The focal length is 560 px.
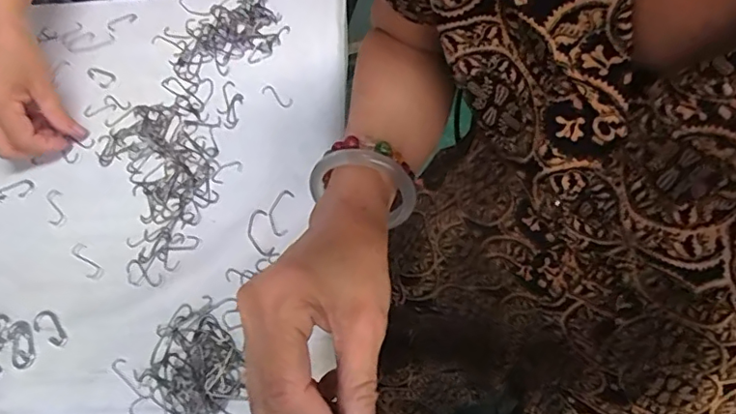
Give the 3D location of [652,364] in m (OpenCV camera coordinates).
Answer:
(0.200, 0.110, 0.391)

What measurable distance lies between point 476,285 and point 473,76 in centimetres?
21.3

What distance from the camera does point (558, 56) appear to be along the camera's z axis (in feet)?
0.876

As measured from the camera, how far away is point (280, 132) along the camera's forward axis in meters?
0.524

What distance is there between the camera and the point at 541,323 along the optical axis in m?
0.433

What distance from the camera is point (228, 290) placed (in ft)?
1.492

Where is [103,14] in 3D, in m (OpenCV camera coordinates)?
(-0.294, -0.213, 0.618)

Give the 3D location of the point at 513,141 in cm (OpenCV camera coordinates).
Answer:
(8.8, -4.0, 33.8)

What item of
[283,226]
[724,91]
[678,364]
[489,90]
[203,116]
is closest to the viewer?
[724,91]

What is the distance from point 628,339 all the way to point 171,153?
1.363 feet

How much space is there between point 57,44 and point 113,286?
300mm

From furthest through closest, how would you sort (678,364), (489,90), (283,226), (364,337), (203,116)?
(203,116), (283,226), (678,364), (489,90), (364,337)

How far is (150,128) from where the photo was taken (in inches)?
21.19

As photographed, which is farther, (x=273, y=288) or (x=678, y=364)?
(x=678, y=364)

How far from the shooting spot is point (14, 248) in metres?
0.486

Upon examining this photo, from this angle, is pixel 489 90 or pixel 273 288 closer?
pixel 273 288

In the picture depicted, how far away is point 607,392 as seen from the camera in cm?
43.1

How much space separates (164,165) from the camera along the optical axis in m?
0.516

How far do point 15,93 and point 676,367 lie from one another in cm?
57.2

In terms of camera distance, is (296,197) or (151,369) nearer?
(151,369)

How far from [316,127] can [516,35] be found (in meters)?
0.262

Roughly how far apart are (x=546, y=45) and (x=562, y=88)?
0.026 metres

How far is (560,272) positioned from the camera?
394 mm
